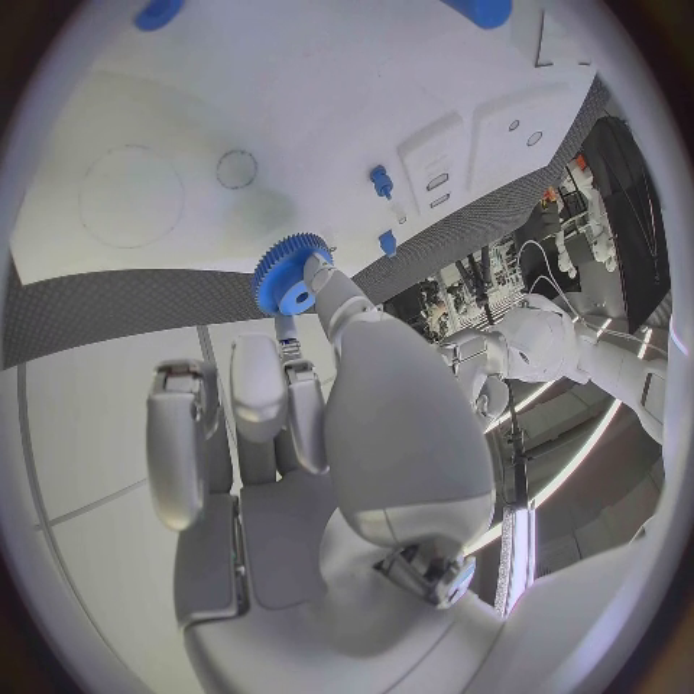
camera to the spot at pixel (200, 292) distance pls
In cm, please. About 17.7 centimeters.
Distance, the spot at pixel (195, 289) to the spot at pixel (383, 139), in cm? 20.1 centimeters or so.
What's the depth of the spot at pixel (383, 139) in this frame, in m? The spot at pixel (383, 139) sits about 0.101 meters away.
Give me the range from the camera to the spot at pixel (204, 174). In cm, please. Maybe 7.4 centimeters.
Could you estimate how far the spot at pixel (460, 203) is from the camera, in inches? Approximately 8.0 inches.
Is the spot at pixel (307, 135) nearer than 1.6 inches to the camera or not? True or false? false
